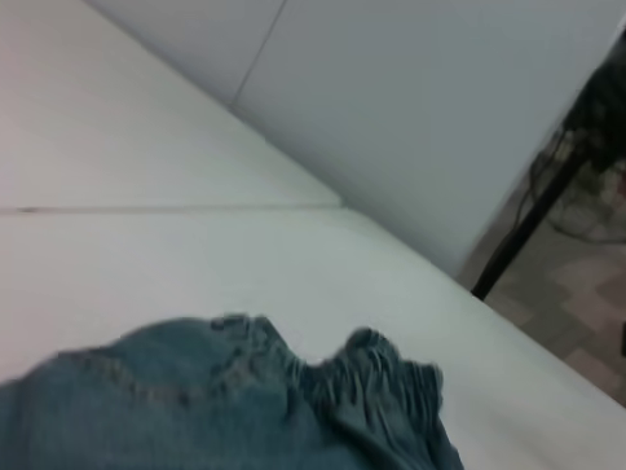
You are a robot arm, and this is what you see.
Seen from the camera, the point at [567, 404] lies at a depth of 75.8 cm.
Measured from the camera, the point at [336, 286] is 72.3 cm away.
From the lens, the point at [122, 259] is about 56.4 cm away.
